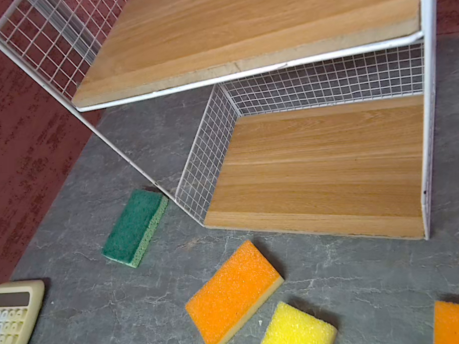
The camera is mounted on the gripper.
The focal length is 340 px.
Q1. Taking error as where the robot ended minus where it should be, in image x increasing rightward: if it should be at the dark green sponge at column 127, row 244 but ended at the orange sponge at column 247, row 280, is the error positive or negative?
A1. positive

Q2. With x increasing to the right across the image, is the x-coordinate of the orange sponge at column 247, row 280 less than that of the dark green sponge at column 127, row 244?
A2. no

